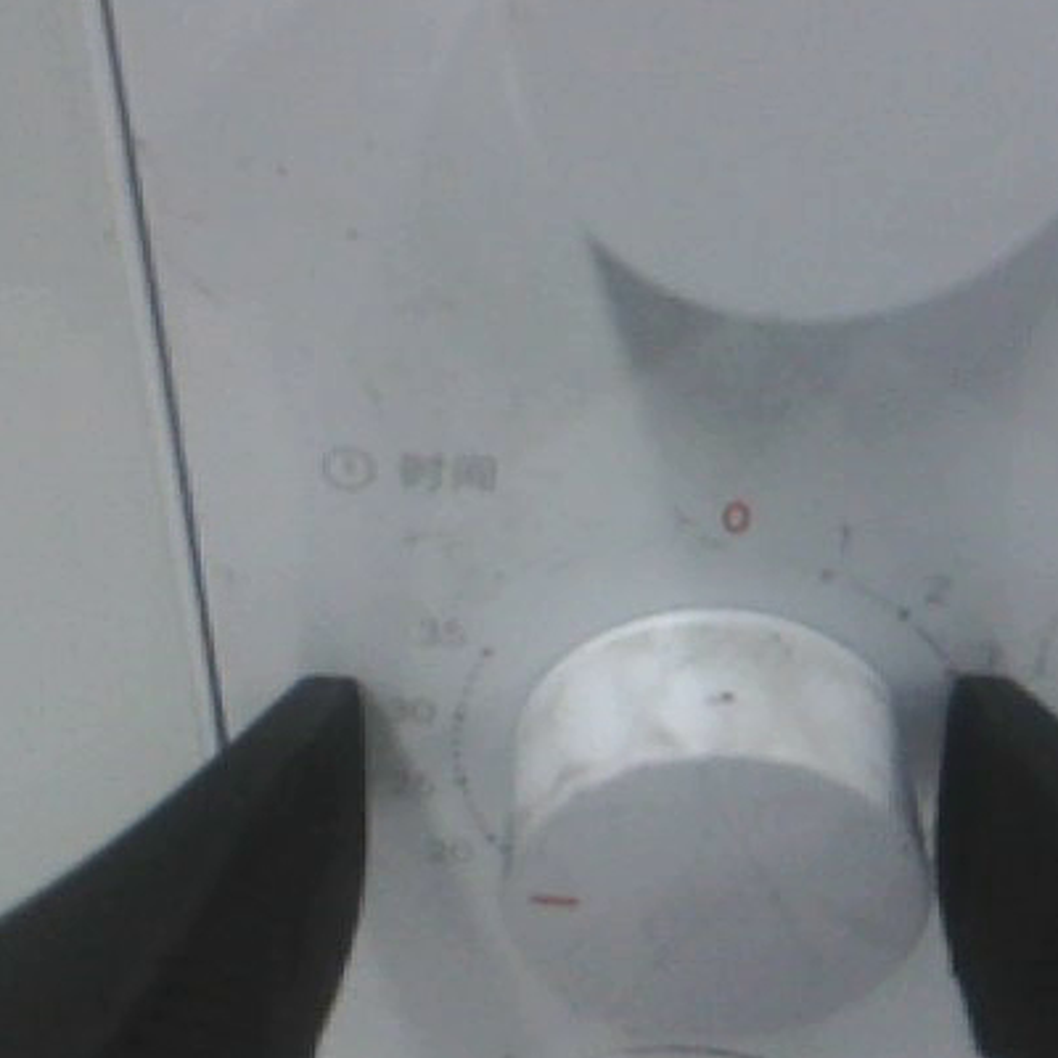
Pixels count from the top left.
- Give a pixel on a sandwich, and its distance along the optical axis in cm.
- No sandwich in view
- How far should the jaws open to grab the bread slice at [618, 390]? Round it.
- Bread slice not found
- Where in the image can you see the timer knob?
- [707, 818]
